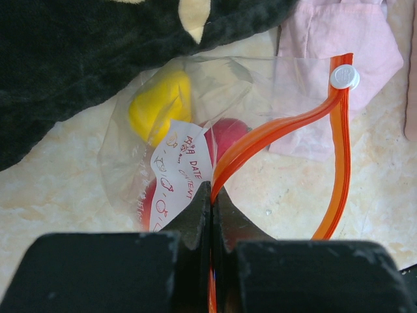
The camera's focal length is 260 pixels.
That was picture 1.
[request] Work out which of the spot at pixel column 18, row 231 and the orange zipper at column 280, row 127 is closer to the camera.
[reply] orange zipper at column 280, row 127
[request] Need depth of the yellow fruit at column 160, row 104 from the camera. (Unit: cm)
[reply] 29.9
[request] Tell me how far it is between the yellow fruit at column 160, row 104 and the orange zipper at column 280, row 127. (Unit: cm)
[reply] 19.8
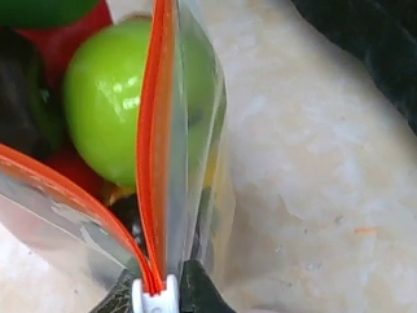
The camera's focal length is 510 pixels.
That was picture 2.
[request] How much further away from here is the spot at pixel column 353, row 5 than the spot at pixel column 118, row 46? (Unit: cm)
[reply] 15.0
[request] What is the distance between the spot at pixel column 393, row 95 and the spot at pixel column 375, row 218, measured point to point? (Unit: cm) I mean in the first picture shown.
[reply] 20.5
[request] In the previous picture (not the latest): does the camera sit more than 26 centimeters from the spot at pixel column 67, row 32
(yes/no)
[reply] no
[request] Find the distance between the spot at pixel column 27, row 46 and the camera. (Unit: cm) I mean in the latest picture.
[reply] 20.7
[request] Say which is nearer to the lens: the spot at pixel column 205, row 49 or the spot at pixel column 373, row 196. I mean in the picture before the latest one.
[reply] spot at pixel column 205, row 49
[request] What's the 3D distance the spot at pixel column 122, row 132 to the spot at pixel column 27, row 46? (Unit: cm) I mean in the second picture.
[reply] 5.3
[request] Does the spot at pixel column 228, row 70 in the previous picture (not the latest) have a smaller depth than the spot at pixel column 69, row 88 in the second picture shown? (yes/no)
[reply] no
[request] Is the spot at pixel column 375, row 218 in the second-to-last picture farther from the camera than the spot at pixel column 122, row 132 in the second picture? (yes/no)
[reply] yes
